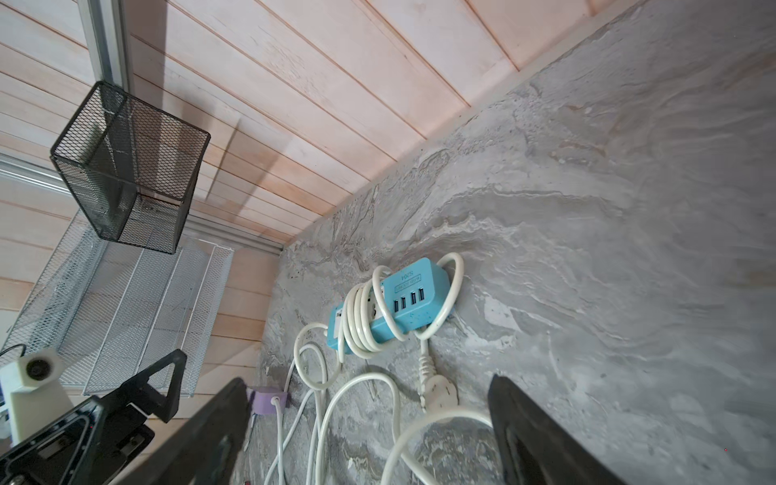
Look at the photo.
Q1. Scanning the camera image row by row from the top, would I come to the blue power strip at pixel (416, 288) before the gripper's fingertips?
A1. Yes.

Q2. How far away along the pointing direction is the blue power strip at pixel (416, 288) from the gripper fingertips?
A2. 0.155 metres more.

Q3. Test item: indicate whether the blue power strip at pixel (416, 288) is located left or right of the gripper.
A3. I'm going with right.

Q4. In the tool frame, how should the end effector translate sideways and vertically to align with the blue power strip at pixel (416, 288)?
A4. Go 0.041 metres to the right and 0.071 metres down.

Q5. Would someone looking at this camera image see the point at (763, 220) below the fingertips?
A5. No.

